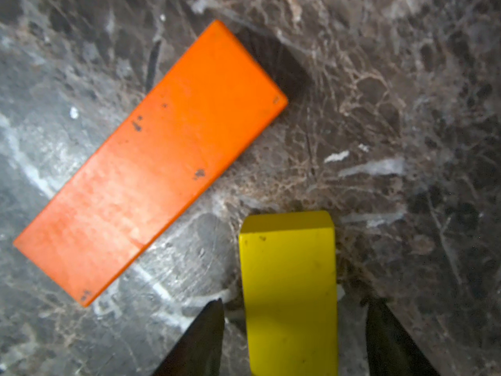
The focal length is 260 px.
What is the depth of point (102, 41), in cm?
8.4
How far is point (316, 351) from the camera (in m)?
0.088
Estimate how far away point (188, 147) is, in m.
0.076
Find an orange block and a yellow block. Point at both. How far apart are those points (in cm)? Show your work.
Orange block: at (216, 100), depth ≈ 7.4 cm
Yellow block: at (287, 243), depth ≈ 8.1 cm
Gap across the image ≈ 4.4 cm
Depth gap = 8.1 - 7.4 = 0.7 cm
Total distance = √(gap across the image² + depth gap²) = √(4.4² + 0.7²) = 4.5 cm
